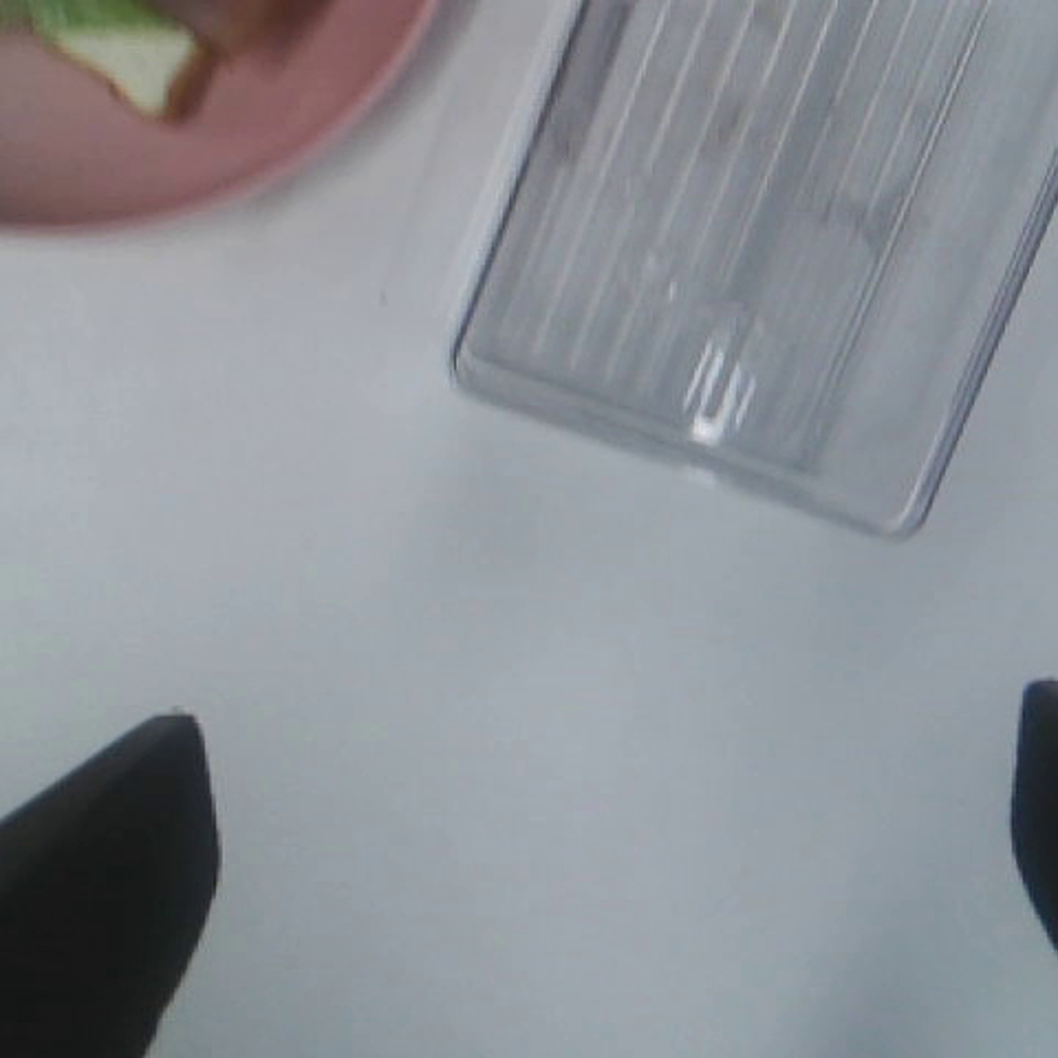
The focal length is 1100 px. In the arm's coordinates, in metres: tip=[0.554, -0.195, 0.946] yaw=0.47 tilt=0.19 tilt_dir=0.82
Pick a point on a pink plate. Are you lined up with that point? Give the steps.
Pink plate: at (9, 137)
Spot straight below the gripper: (455, 387)
Error right in the image ≈ -0.107 m
Error up in the image ≈ 0.066 m
Image right, in the arm's axes = (cos(yaw), sin(yaw)) = (cos(0.47), sin(0.47)) = (0.892, 0.453)
Image up, in the arm's axes = (-sin(yaw), cos(yaw)) = (-0.453, 0.892)
Move = error right × image right + error up × image up = -0.107 × (0.892, 0.453) + 0.066 × (-0.453, 0.892) = (-0.125, 0.010) m
Target = tip + move = (0.554, -0.195) + (-0.125, 0.010) = (0.429, -0.185) m
Distance to move = √((-0.125)² + 0.010²) = 0.125 m
Lined up (within 0.02 m)? 0.125 ≥ 0.02, so no
